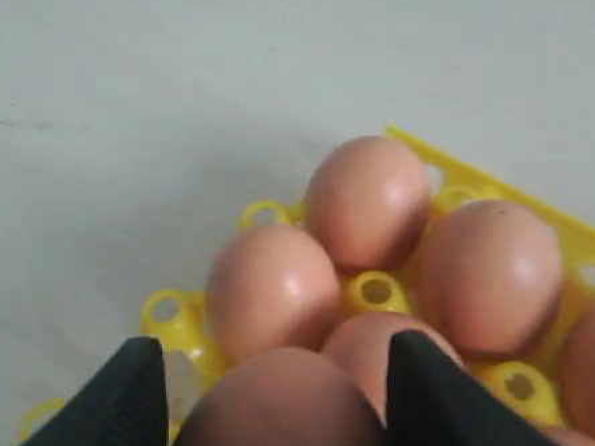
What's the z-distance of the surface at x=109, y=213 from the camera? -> 12 in
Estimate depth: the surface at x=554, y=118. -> 12 in
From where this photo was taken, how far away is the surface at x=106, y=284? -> 11 in
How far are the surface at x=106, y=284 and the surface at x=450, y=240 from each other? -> 6 in
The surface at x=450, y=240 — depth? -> 8 in
